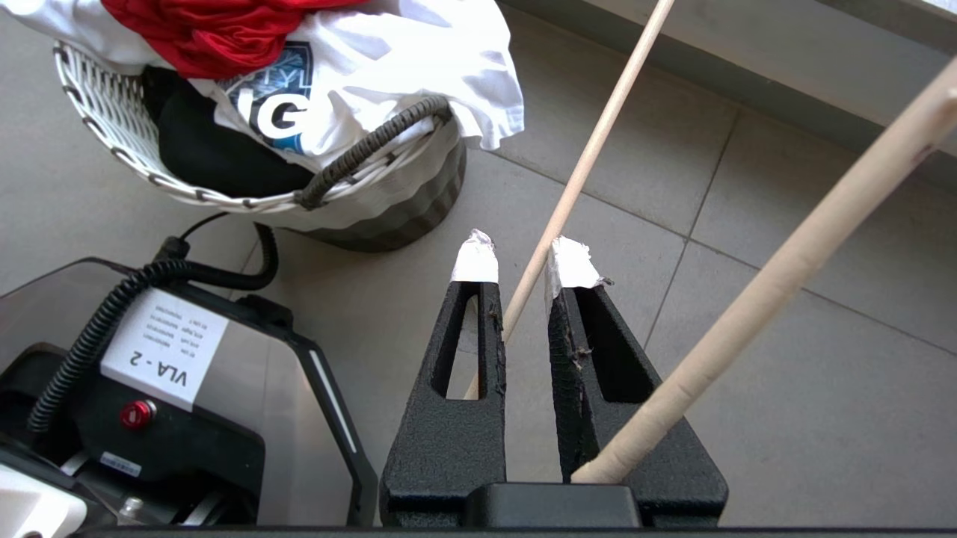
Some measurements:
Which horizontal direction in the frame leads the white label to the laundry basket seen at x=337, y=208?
Right

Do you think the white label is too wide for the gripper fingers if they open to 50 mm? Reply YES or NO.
YES

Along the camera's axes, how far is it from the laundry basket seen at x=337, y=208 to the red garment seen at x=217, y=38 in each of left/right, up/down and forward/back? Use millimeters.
Left by 75 mm, up by 122 mm, back by 56 mm

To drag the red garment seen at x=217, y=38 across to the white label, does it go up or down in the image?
Down

